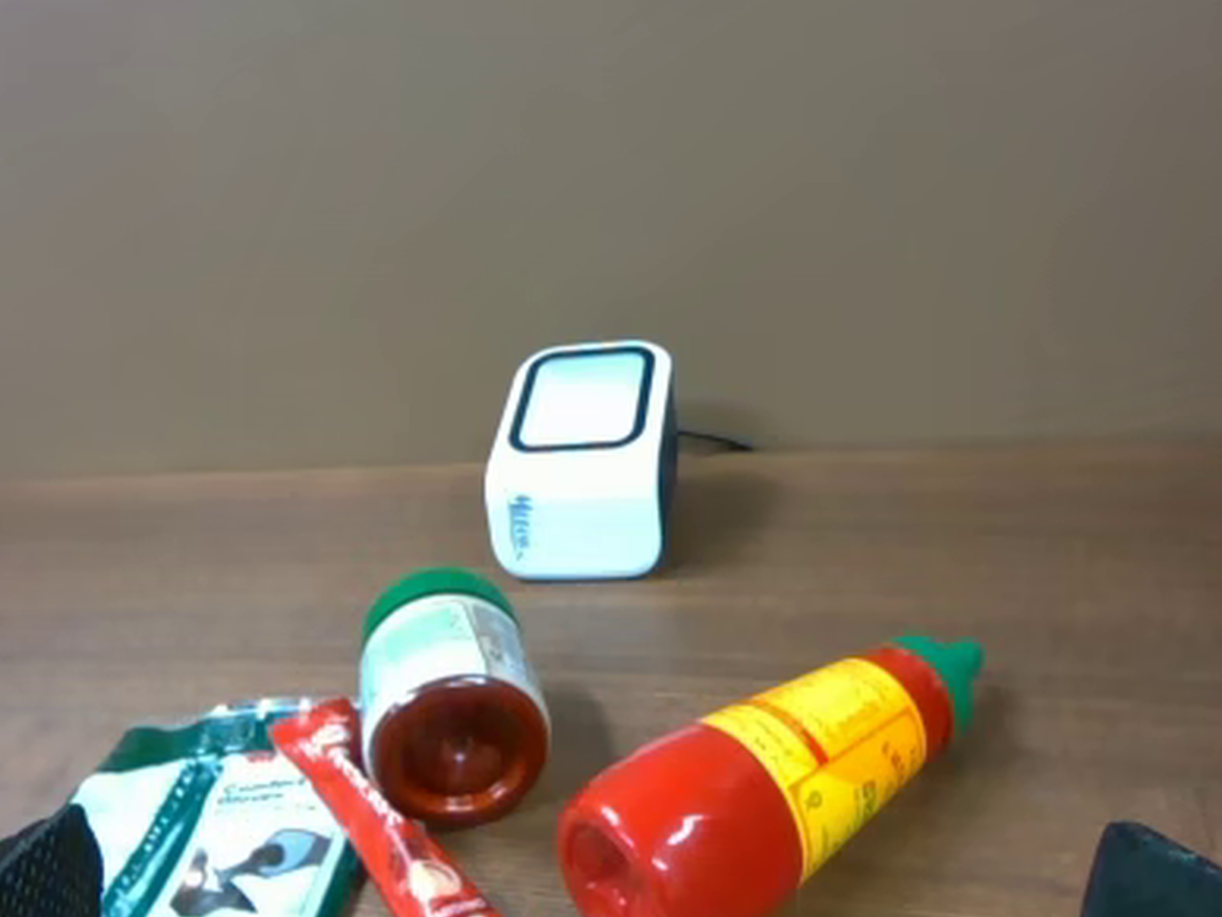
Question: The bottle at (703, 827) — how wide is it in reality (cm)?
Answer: 5.1 centimetres or so.

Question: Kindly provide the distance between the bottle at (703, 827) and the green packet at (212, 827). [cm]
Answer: It comes to 19.2 centimetres.

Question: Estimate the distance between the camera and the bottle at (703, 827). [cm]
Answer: 27.6 centimetres.

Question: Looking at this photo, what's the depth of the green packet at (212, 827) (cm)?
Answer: Estimated at 36.7 centimetres.

